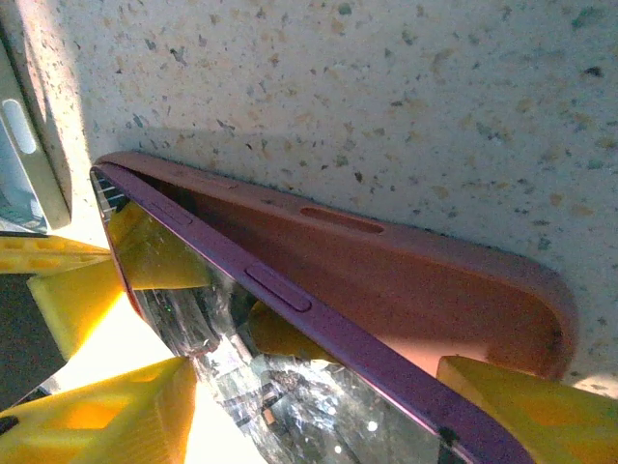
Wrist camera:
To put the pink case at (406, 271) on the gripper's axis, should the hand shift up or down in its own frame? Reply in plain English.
For pointing at the pink case at (406, 271), the required vertical shift in the tool frame is up.

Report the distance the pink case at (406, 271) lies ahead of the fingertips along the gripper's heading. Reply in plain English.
The approach-axis offset between the TCP and the pink case at (406, 271) is 0.6 centimetres.

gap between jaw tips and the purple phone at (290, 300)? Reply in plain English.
Measured at the fingertips, my distance to the purple phone at (290, 300) is 2.7 centimetres.

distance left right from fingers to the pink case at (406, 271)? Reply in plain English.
The sideways correction needed to align the end effector with the pink case at (406, 271) is 2.0 centimetres right.

